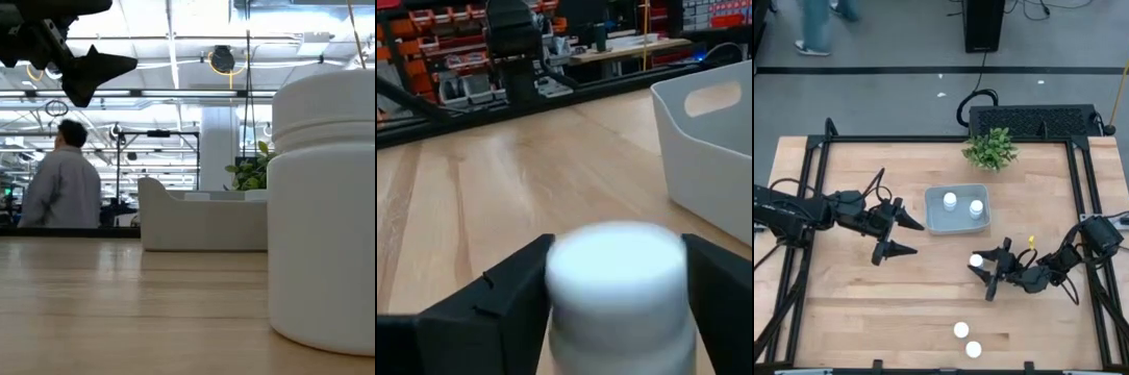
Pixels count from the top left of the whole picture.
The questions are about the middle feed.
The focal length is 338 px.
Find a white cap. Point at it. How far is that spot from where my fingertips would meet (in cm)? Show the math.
Where the fingertips would meet: pixel (616, 246), depth ≈ 10.9 cm
White cap: pixel (616, 273), depth ≈ 7.9 cm
Forward = object depth - fingertip depth = 7.9 - 10.9 = -3.0 cm
Right of the fingertips ≈ -0.3 cm
Down from the fingertips ≈ 0.1 cm
Total distance = sqrt(forward^2 + right^2 + down^2) = sqrt((-3.0)^2 + (-0.3)^2 + 0.1^2) = 3.0 cm
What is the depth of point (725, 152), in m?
0.172
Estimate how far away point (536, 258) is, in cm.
8.4
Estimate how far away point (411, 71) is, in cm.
201.8
